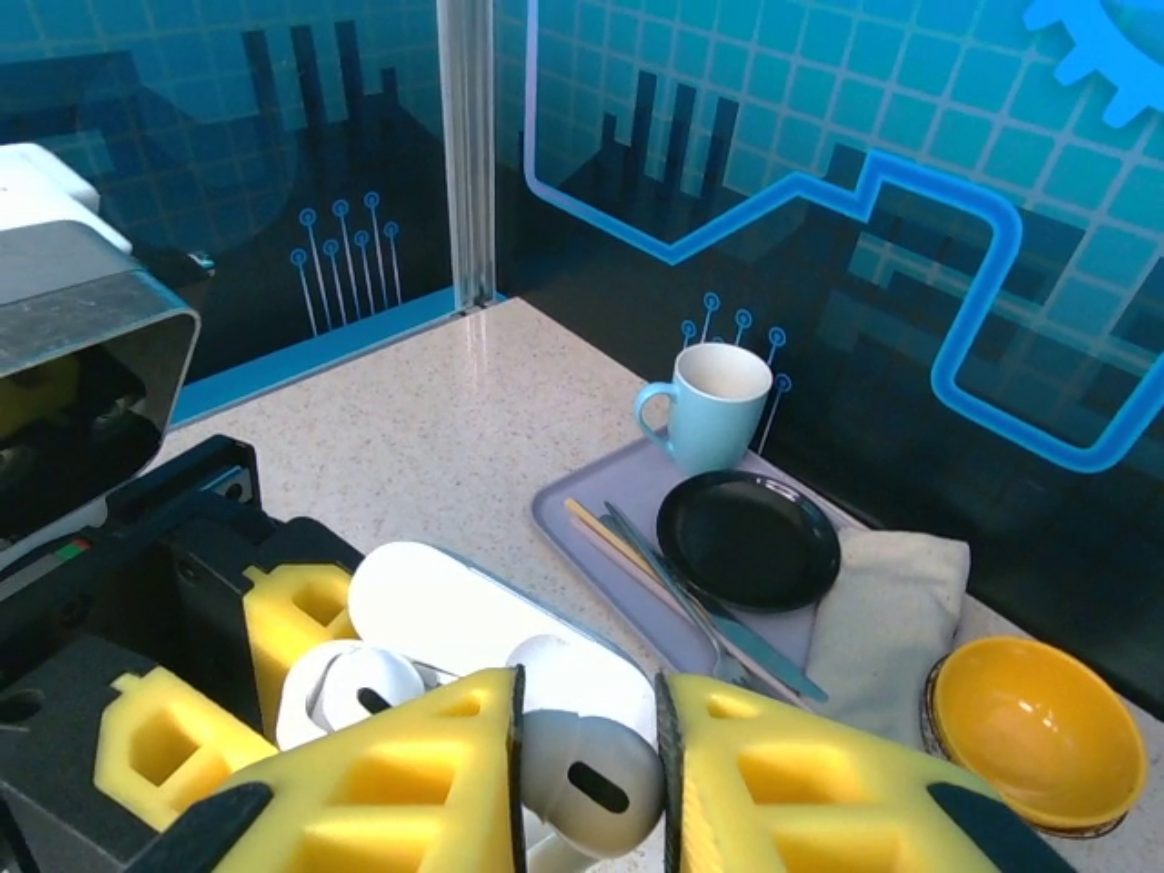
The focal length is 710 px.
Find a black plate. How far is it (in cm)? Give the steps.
Location: (750, 541)
Endpoints: (664, 498), (832, 582)
Span in pixels = sqrt((832 - 664)^2 + (582 - 498)^2) = 188 px
Actual span ≈ 14.9 cm
Distance from the camera = focal length * actual span / span in pixels = 710 * 14.9 / 188 = 56.3 cm
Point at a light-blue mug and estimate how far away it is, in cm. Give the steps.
Location: (721, 382)
Endpoints: (665, 451), (761, 359)
Span in pixels = sqrt((761 - 665)^2 + (451 - 359)^2) = 133 px
Actual span ≈ 11.8 cm
Distance from the camera = focal length * actual span / span in pixels = 710 * 11.8 / 133 = 63.0 cm
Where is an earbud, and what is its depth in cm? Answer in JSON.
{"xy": [592, 773], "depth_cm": 8.2}
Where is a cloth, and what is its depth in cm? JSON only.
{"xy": [886, 619], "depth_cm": 51.8}
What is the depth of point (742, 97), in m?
0.56
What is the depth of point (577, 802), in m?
0.08
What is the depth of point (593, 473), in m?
0.65
